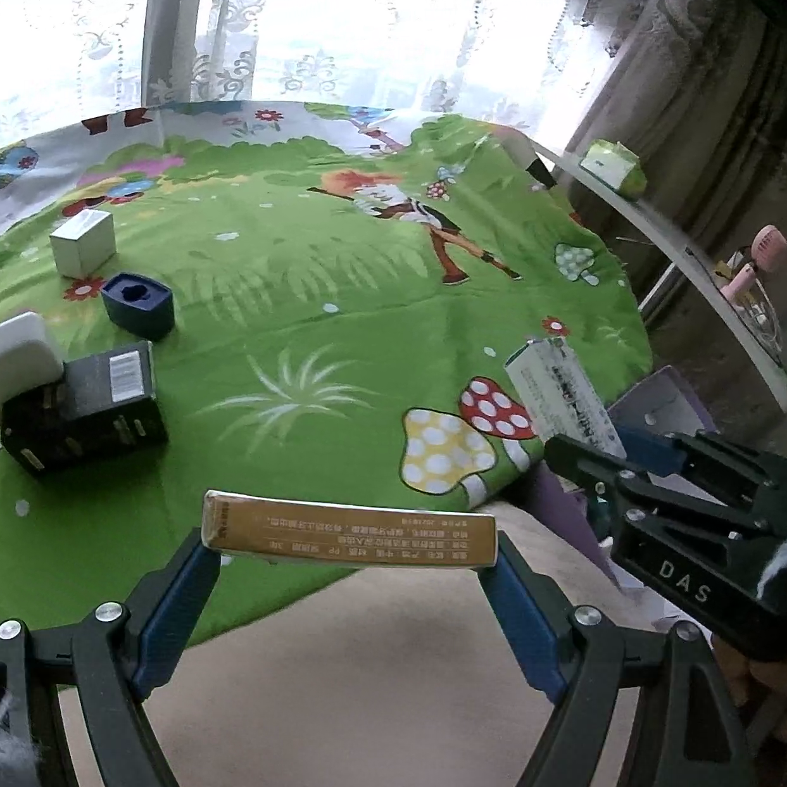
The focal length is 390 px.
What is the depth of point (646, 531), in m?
0.09
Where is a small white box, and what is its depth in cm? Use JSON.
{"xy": [83, 243], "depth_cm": 21.6}
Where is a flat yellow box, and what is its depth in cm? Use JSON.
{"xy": [348, 537], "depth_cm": 9.4}
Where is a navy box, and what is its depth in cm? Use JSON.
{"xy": [139, 303], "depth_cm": 20.1}
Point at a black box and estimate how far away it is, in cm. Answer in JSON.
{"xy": [85, 411], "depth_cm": 14.3}
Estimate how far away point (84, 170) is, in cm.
33.7
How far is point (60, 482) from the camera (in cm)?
15.8
